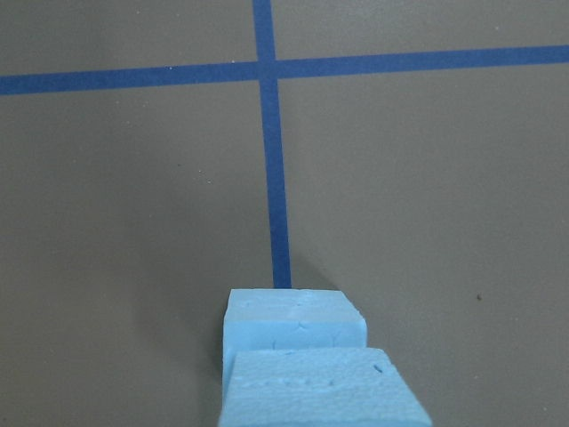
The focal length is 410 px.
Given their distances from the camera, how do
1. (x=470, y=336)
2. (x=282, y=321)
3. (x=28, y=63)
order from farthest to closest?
1. (x=470, y=336)
2. (x=28, y=63)
3. (x=282, y=321)

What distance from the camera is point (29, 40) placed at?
21.6cm

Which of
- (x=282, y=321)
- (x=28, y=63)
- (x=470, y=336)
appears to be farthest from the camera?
(x=470, y=336)

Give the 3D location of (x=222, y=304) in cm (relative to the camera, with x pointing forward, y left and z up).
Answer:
(22.9, 3.4, -5.0)

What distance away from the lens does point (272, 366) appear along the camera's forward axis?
137 mm

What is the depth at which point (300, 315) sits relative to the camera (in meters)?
0.178

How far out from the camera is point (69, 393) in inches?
8.91

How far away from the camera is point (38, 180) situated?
8.65 inches

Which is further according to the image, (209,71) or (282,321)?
(209,71)

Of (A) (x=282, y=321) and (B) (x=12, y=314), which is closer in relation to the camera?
(A) (x=282, y=321)

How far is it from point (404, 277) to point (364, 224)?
3.8cm

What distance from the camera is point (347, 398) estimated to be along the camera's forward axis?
118 mm

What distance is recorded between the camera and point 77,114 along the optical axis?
219 millimetres

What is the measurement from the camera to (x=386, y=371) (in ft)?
0.438

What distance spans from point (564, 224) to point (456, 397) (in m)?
0.118

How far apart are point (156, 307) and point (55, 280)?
0.182 ft

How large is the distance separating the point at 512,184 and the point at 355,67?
0.112 m

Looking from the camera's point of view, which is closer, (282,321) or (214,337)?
(282,321)

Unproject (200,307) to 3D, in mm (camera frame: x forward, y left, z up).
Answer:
(228, 46, -51)

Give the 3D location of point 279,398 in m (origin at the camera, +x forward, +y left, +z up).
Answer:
(0.117, 0.001, -0.052)

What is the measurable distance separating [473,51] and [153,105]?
0.587 feet

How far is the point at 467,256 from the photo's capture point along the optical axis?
236 millimetres

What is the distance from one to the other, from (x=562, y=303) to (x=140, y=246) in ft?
0.802
